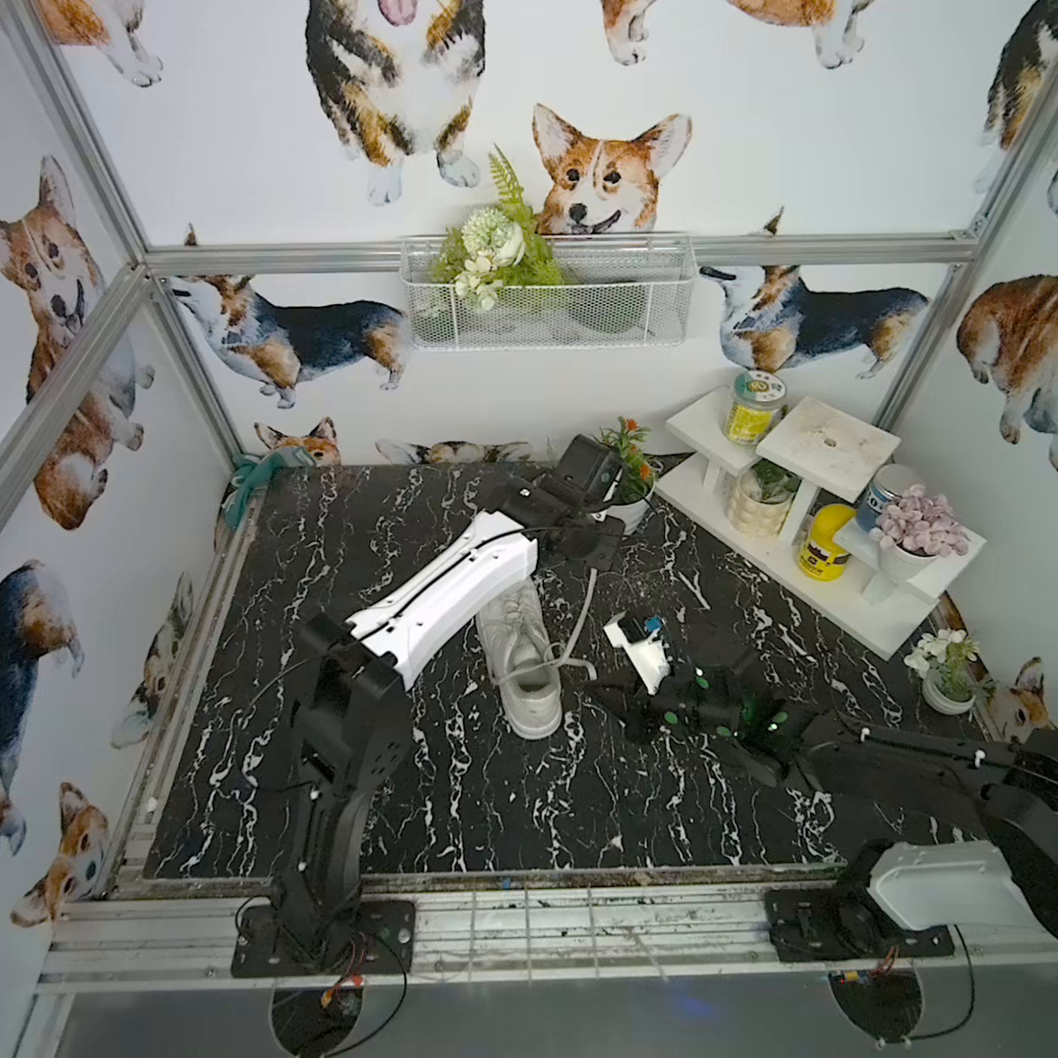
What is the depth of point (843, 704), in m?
0.937
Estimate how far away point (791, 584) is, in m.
1.052
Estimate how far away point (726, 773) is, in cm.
87.4
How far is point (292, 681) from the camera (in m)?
0.531
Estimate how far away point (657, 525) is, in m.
1.152
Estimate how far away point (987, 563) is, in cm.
91.6
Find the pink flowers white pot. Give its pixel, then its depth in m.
(920, 526), 0.804 m
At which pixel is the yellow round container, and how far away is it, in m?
(819, 558), 1.009 m
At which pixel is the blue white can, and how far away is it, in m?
(887, 485), 0.870 m
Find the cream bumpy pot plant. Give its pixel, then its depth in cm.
(758, 504), 105.5 cm
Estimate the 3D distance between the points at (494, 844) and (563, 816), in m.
0.094
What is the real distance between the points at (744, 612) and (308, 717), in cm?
72.0
